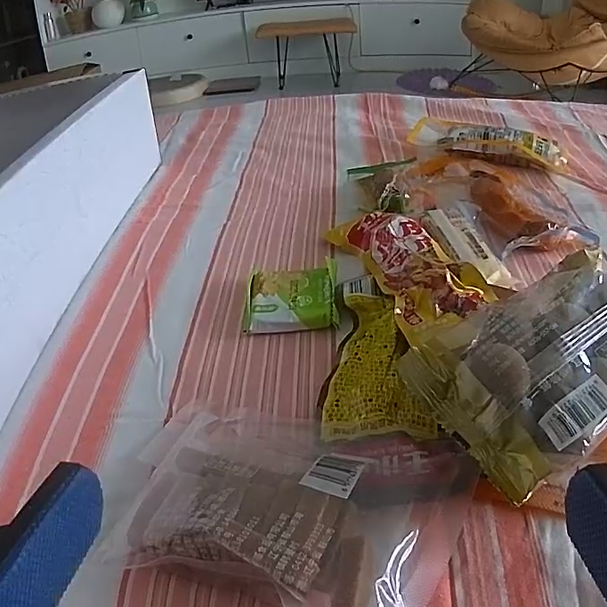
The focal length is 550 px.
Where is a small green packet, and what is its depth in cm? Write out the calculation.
Pixel: (293, 301)
Opposite edges: (246, 301), (335, 293)
Span in pixels = √((335 − 246)² + (301 − 293)²) = 89 px
Actual span ≈ 5.2 cm
Depth = focal length × actual span / span in pixels = 550 × 5.2 / 89 = 32.1 cm
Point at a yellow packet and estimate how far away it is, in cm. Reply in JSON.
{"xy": [368, 384], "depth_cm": 25.0}
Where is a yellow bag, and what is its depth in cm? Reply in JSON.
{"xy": [493, 139], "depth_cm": 46.6}
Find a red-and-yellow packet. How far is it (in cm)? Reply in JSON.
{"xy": [413, 259], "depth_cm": 30.8}
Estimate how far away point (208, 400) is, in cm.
26.8
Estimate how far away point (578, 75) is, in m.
1.666
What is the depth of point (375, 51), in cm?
257.7
